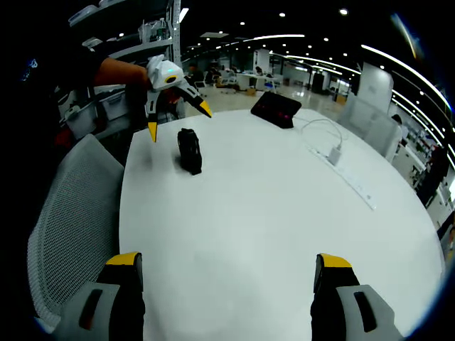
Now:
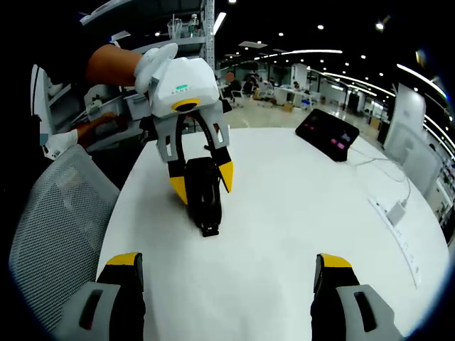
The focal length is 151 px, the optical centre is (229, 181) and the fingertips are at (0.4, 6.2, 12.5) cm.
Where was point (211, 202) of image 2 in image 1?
[195, 151]
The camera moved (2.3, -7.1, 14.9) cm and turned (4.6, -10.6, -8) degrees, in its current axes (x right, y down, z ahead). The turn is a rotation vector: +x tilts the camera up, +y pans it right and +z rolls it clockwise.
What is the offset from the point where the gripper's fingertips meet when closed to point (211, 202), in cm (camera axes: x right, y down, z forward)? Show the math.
Same point in image 1: (195, 151)
Lens distortion: small
With the camera's turn undone = (195, 151) rotated by (-4.6, 10.6, 8) degrees = (227, 162)
Shift in y = 162 - 202 = -40 px
Pixels from centre = 162 - 181 = -19 px
Depth = (focal length × move down - pixels from centre × move ahead) / shift = (151 × (-7.1) - (-19) × 14.9) / (-40) = (-1072.1 - (-283.1)) / (-40) = -789 / (-40) = 19.7 cm
Right of the camera = (x - centre x) × depth / focal length = (211 - 229) × 19.7 / 151 = -2.3 cm
Down from the camera = (y - centre y) × depth / focal length = (202 - 181) × 19.7 / 151 = 2.7 cm
Offset = (right, down, depth) - fingertips = (-2.3, 2.7, 19.7) - (0.4, 6.2, 12.5) = (-2.7, -3.5, 7.2) cm
Would the fingertips close on that exact spot? no
